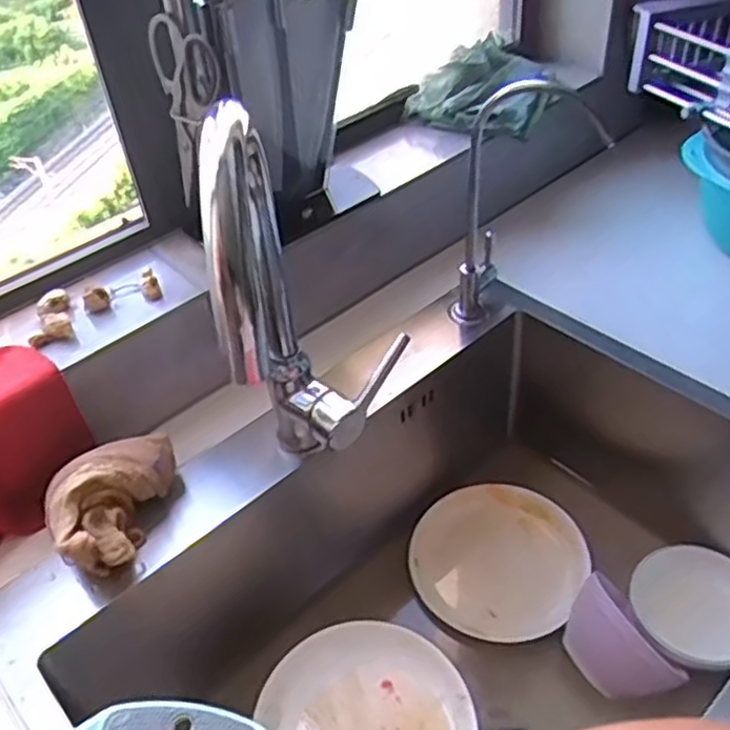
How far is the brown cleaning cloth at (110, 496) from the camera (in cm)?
59.4
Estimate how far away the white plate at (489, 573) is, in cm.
79.0
